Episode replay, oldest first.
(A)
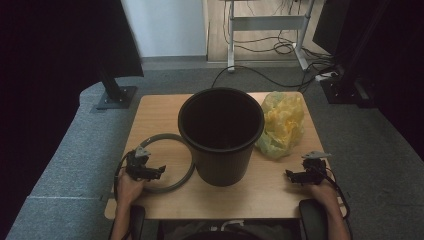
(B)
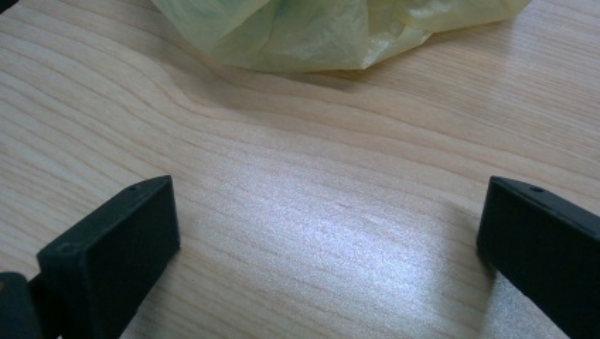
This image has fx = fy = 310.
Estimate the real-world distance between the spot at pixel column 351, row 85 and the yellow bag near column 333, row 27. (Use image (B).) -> 2.5 cm
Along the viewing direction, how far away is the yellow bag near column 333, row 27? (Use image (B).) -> 11.2 cm
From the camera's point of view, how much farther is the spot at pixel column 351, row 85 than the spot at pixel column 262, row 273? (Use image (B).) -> 3.1 cm
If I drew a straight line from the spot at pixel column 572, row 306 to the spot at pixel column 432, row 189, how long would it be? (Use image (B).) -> 5.1 cm
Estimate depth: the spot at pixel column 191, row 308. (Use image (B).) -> 9.3 cm
